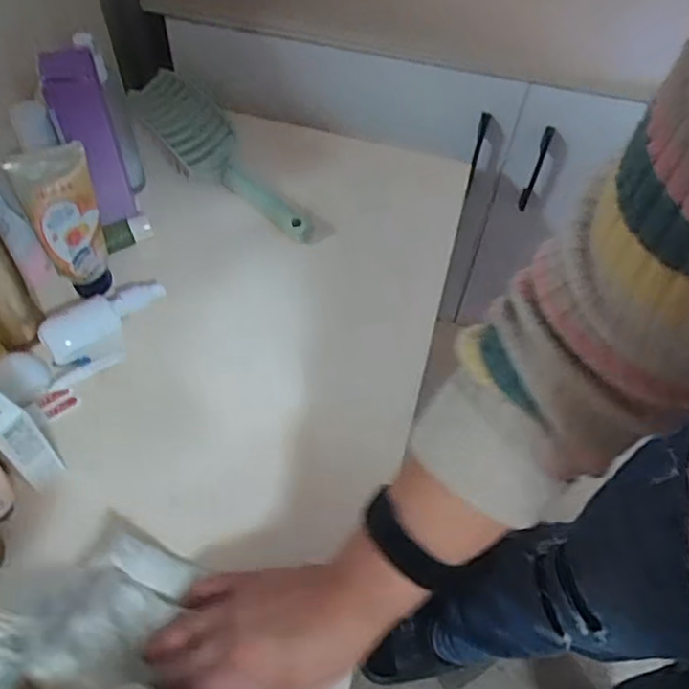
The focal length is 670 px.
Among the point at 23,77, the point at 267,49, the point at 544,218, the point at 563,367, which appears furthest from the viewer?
the point at 544,218

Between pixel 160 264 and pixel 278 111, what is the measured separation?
0.783 feet

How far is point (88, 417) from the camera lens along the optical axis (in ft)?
1.783

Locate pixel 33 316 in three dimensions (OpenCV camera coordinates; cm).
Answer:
(-25.3, -2.3, 54.6)

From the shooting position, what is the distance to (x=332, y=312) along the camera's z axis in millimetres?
732

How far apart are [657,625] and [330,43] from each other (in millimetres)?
621

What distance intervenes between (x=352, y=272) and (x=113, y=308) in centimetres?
25.9

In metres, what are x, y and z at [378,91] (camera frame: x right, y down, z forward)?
(0.035, -0.264, 0.699)

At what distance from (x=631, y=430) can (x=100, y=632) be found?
1.109 feet

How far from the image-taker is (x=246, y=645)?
39.6 centimetres

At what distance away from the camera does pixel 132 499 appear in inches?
20.70

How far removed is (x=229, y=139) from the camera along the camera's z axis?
25.87 inches

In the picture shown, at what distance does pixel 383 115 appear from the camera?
725 mm

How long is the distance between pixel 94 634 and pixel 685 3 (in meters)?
1.003

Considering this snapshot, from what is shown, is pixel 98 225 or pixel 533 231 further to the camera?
pixel 533 231

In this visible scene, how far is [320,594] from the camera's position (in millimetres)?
409

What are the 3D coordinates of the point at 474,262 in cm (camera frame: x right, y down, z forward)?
(15.4, -9.7, 79.7)

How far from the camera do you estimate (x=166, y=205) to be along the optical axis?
652mm

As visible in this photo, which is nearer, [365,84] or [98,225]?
[98,225]

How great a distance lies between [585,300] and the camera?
0.993 feet

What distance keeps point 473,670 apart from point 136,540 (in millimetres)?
815

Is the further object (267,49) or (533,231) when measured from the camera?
(533,231)

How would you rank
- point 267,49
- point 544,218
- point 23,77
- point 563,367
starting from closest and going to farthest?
point 563,367 < point 23,77 < point 267,49 < point 544,218
